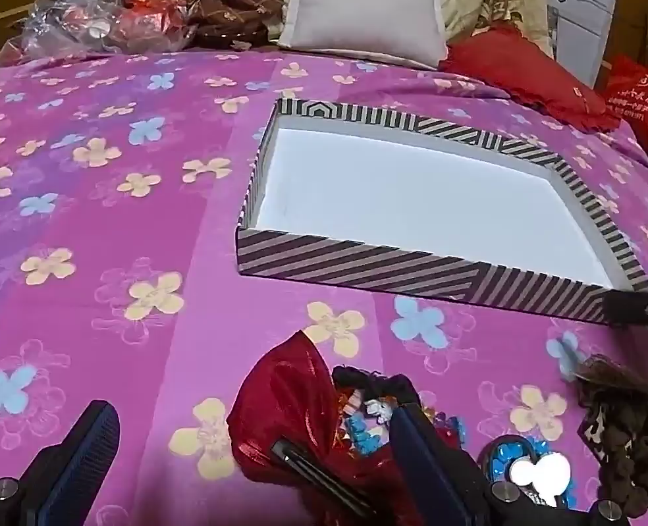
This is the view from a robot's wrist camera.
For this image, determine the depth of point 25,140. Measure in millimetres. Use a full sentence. Point 25,140 appears at a camera distance of 376 mm.
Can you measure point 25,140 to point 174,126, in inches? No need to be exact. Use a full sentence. The distance separating point 25,140 and point 174,126 is roughly 8 in.
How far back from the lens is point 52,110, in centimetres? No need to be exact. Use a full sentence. Measured from the camera, point 52,110 is 44 cm away.
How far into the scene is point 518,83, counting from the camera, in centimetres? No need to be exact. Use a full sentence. Relative to the camera, point 518,83 sits at a depth of 72 cm.
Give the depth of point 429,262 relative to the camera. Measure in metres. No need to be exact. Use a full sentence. Point 429,262 is at a depth of 0.23 m.
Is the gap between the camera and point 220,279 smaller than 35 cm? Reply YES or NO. YES.
